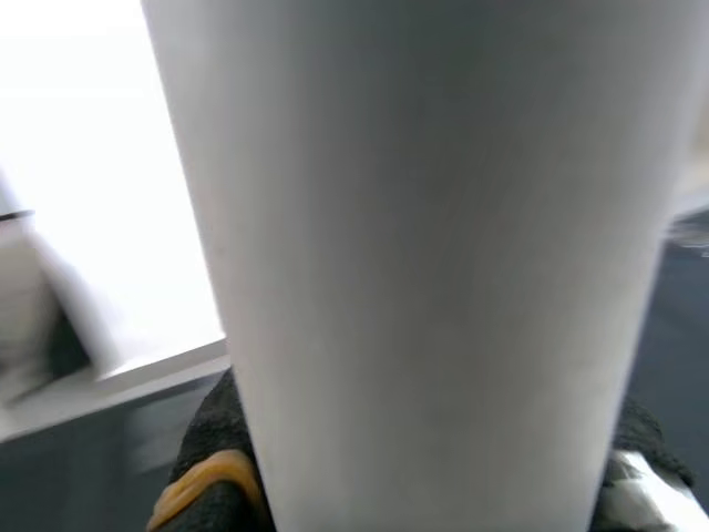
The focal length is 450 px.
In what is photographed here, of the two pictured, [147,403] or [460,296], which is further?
[147,403]

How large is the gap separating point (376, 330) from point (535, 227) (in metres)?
0.022

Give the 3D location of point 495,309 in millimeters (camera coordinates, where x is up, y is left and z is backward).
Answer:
(-6, -17, -53)

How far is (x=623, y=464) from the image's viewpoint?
0.217 feet

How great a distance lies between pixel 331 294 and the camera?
54mm

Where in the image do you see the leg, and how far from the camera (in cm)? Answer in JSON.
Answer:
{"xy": [421, 255], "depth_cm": 5.1}

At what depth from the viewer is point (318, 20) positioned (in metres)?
0.044

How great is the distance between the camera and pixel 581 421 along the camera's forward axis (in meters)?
0.062

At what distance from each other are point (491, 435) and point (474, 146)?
38 millimetres

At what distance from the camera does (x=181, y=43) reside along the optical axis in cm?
4.9

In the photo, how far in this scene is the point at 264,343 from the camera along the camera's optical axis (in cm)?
6.0

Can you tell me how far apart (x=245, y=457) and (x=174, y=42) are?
0.186 feet

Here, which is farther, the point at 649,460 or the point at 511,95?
the point at 649,460

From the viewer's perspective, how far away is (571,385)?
58 millimetres

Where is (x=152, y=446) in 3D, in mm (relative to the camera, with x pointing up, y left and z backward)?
(-112, 117, -264)

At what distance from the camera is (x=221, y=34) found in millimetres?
46

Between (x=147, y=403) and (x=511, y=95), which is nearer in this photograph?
(x=511, y=95)
